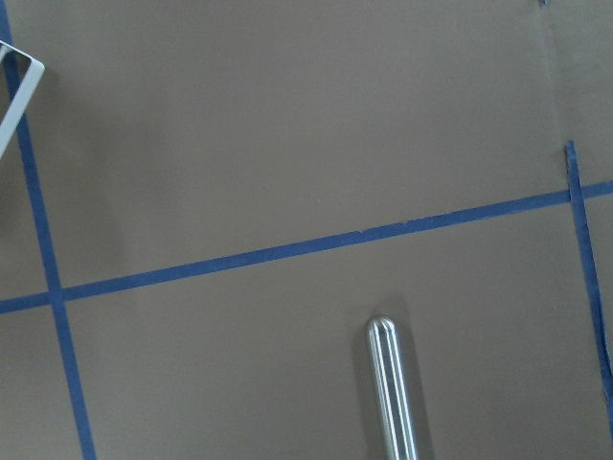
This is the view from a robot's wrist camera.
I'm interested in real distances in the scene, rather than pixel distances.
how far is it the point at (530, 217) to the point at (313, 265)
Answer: Somewhere around 16.8 cm.
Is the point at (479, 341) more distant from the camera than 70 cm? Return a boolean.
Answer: False
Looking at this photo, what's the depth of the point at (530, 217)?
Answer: It's roughly 33.8 cm from the lens.
